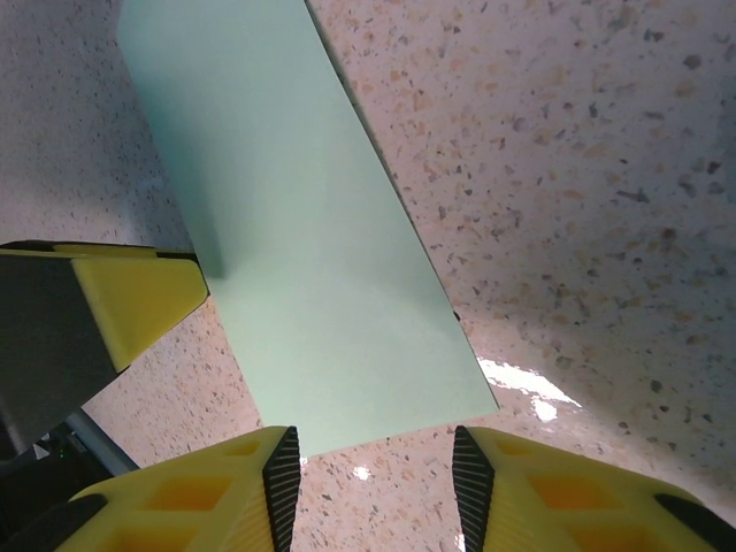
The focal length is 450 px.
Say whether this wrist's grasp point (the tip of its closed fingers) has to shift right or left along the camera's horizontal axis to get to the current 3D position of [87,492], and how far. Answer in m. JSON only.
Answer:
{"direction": "left", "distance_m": 0.042}

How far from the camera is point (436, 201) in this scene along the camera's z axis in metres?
0.112

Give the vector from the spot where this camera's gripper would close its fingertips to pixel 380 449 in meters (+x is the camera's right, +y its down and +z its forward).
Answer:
(0.002, 0.021, 0.056)

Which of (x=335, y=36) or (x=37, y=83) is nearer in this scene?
(x=335, y=36)

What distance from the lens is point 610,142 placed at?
8.3 cm

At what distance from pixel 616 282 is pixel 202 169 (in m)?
0.153

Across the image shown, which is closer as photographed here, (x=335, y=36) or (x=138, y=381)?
(x=335, y=36)

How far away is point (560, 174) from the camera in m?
0.091

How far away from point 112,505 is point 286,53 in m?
0.122

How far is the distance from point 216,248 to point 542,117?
0.139 meters

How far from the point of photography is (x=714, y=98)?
0.236 ft

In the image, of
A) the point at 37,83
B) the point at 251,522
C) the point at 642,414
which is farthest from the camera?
the point at 37,83

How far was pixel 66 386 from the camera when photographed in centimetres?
12.9

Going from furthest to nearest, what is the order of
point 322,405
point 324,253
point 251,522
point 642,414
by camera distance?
1. point 322,405
2. point 324,253
3. point 642,414
4. point 251,522

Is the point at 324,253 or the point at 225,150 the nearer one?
the point at 324,253

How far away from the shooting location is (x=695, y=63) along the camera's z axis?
73 millimetres

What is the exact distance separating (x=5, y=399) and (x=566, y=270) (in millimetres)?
149

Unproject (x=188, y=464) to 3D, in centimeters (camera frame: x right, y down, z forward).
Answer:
(-2.9, 2.9, 7.2)

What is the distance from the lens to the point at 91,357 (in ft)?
0.428

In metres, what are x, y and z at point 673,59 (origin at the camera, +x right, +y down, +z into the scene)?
(0.051, -0.037, 0.074)

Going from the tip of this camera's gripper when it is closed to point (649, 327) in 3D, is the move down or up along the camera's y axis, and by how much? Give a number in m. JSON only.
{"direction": "up", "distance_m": 0.026}

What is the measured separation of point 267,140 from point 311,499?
0.470 ft

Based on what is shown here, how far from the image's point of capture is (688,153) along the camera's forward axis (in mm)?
76

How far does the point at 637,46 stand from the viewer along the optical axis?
3.03 inches

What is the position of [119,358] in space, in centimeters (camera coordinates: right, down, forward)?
(-7.5, 2.3, 13.4)

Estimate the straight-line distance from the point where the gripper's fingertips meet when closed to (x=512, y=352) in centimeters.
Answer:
4.0

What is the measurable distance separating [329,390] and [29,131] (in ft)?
1.048
